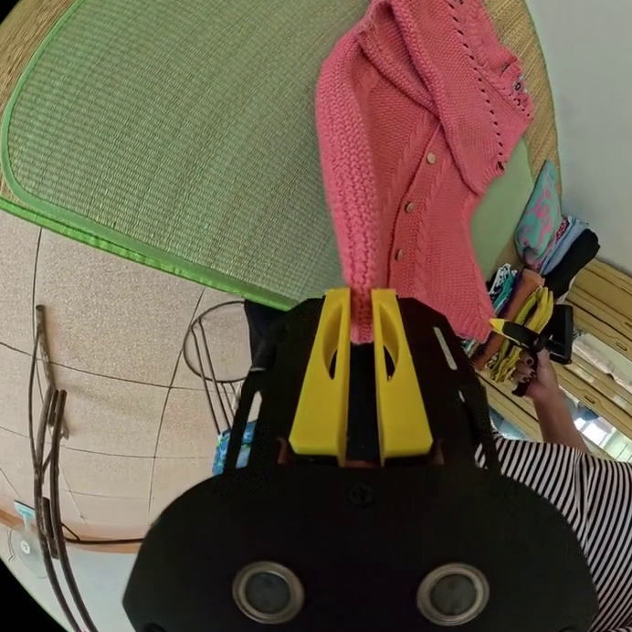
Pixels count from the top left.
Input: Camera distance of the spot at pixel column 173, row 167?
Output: From where the picture was taken, the spot at pixel column 173, row 167 is about 23.3 cm away.
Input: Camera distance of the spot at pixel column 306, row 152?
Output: From where the picture was taken, the spot at pixel column 306, row 152 is about 28.3 cm away.
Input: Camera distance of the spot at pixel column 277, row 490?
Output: From where the picture was taken, the spot at pixel column 277, row 490 is about 5.2 cm away.
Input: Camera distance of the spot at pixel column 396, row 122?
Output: From where the picture was taken, the spot at pixel column 396, row 122 is about 30.1 cm away.
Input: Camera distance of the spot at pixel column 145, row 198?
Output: From where the picture was taken, the spot at pixel column 145, row 198 is about 23.5 cm away.
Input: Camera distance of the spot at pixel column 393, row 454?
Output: From where the picture was taken, the spot at pixel column 393, row 454 is about 6.1 cm away.
